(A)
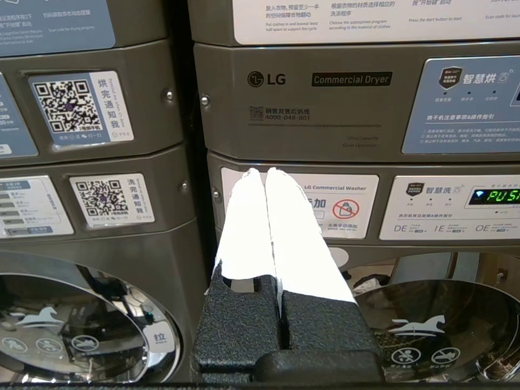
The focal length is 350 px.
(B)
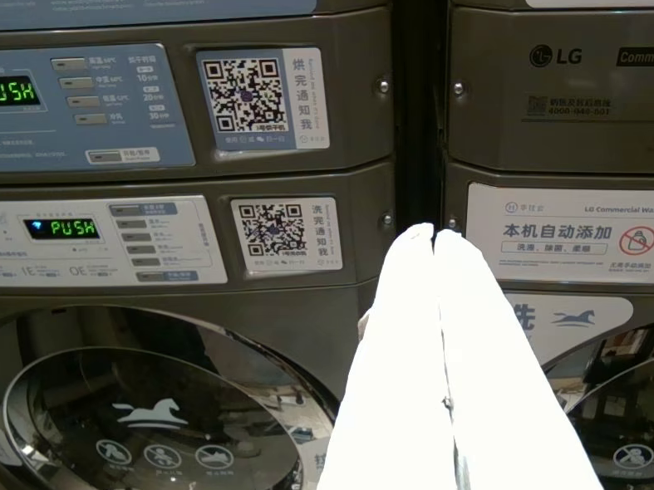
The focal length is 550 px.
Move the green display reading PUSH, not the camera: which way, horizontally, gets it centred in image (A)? left
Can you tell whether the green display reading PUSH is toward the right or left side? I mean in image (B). left
